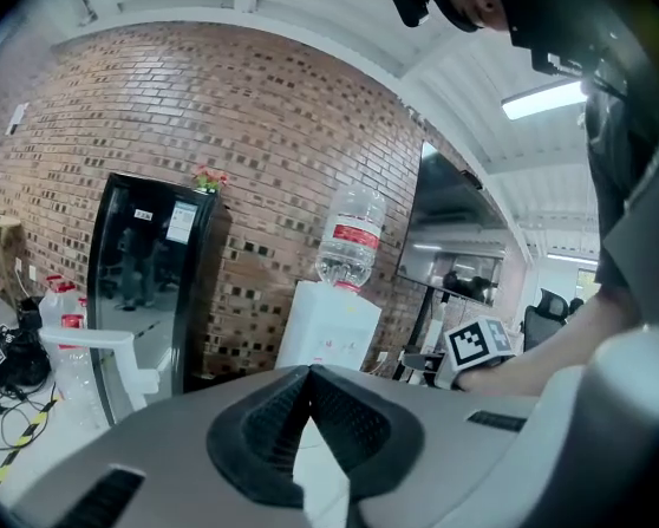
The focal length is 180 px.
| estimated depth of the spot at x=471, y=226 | 101.1 cm |
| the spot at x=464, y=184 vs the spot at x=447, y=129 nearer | the spot at x=464, y=184 |
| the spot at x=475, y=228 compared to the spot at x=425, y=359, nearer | the spot at x=425, y=359 |
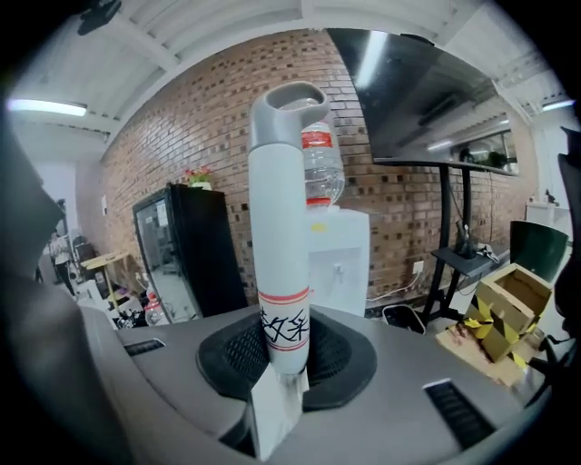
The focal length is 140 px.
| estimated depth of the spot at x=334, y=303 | 45.6 cm |
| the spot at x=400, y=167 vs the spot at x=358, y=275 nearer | the spot at x=358, y=275 |
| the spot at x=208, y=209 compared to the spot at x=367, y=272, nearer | the spot at x=367, y=272 |
